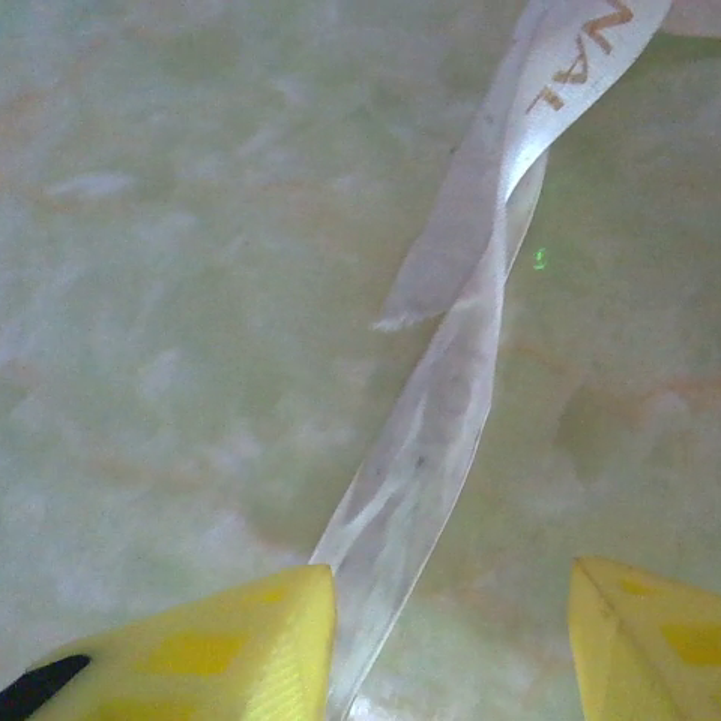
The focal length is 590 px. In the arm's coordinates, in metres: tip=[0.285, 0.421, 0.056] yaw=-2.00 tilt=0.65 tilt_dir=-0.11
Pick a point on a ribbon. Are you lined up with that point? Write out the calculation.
Ribbon: at (460, 325)
Going straight down, the gripper lands at: (492, 554)
Offset right in the image ≈ -0.005 m
Offset up in the image ≈ 0.053 m
Image right, in the arm's axes = (cos(yaw), sin(yaw)) = (cos(-2.00), sin(-2.00)) = (-0.416, -0.909)
Image up, in the arm's axes = (-sin(yaw), cos(yaw)) = (0.909, -0.416)
Move = offset right × image right + offset up × image up = -0.005 × (-0.416, -0.909) + 0.053 × (0.909, -0.416) = (0.050, -0.018) m
New position = tip + move = (0.285, 0.421) + (0.050, -0.018) = (0.335, 0.403) m
Distance to move = √(0.050² + (-0.018)²) = 0.053 m
Lined up (within 0.02 m)? 0.053 ≥ 0.02, so no
